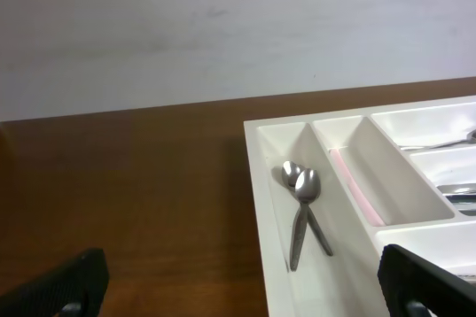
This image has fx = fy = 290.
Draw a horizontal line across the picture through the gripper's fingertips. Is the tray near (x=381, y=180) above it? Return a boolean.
true
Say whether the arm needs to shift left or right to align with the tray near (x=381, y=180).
right
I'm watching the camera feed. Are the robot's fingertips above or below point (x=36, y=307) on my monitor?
above
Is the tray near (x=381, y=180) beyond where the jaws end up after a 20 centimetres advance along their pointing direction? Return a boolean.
true
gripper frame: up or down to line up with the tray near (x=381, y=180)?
down
